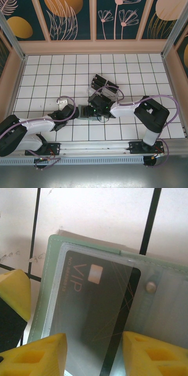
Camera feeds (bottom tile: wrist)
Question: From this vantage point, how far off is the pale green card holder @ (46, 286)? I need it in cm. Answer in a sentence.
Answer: Looking through the camera, the pale green card holder @ (46, 286) is about 12.5 cm away.

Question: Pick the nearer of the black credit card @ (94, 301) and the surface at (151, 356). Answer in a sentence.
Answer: Depth-wise, of the black credit card @ (94, 301) and the surface at (151, 356), the nearer is the surface at (151, 356).

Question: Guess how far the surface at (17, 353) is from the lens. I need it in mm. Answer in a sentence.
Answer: Measured from the camera, the surface at (17, 353) is 66 mm away.

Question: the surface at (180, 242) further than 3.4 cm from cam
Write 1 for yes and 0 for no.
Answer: 1

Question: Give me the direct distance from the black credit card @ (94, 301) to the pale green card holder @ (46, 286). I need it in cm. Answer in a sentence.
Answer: A string stretched from the black credit card @ (94, 301) to the pale green card holder @ (46, 286) would measure 4.8 cm.

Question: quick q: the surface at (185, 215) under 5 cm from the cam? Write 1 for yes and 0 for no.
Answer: 0

